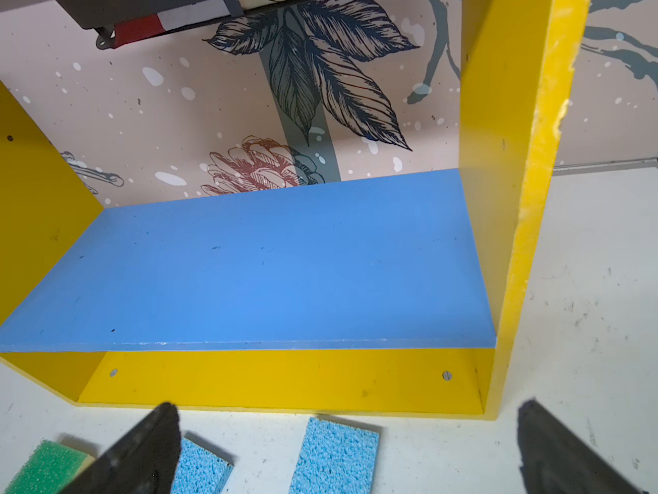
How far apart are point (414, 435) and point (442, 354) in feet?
0.268

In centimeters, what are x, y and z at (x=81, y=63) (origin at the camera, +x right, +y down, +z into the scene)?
(-42.1, -29.5, 58.9)

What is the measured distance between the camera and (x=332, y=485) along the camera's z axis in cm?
32.7

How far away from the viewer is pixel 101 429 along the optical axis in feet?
1.444

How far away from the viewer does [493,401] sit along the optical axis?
30.7cm

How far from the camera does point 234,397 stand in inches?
16.18

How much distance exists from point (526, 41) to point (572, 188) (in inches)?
18.80

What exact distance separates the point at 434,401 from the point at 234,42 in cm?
54.7

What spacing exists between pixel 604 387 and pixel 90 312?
51.8 cm

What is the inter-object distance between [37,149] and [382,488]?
51.6cm

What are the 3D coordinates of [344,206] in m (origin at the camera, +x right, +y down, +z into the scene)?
(0.019, -0.043, 0.375)

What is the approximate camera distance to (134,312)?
348mm

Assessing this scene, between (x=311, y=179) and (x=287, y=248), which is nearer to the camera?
(x=287, y=248)

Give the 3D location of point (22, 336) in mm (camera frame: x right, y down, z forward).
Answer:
(-304, 82, 365)

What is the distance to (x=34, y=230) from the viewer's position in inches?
16.43

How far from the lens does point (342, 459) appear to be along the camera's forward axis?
337mm

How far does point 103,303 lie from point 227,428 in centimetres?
18.3

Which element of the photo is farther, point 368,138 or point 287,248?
point 368,138

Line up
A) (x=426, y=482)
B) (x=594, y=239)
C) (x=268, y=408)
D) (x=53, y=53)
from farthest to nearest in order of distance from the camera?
(x=53, y=53) → (x=594, y=239) → (x=268, y=408) → (x=426, y=482)

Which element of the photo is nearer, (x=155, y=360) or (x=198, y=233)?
(x=198, y=233)

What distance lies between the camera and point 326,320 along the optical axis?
286 mm

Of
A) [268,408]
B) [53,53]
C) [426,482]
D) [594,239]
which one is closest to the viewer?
[426,482]

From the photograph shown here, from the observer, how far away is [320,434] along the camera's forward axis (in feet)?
1.172
